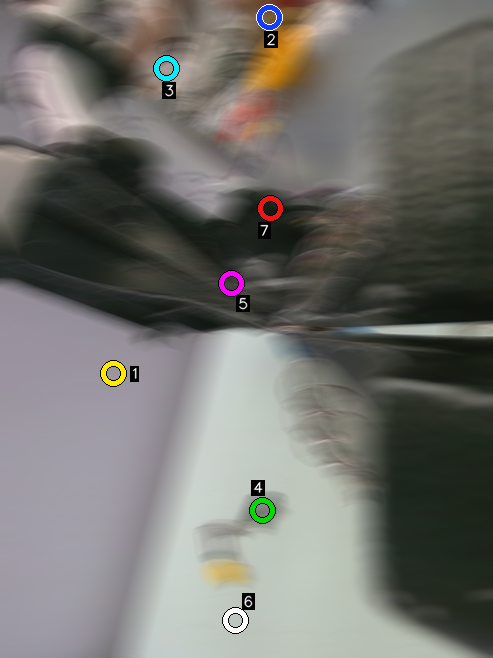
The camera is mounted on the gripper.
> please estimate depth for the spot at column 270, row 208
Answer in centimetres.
49.1
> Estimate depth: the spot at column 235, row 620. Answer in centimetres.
49.6
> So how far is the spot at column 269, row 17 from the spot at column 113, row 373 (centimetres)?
212.0
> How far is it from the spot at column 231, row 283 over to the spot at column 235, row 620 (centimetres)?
50.1
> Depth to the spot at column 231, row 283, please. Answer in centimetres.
17.8
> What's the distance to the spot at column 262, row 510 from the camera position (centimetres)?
51.2
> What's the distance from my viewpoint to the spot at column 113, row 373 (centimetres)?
73.3
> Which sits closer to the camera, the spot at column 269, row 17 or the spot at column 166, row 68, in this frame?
spot at column 166, row 68
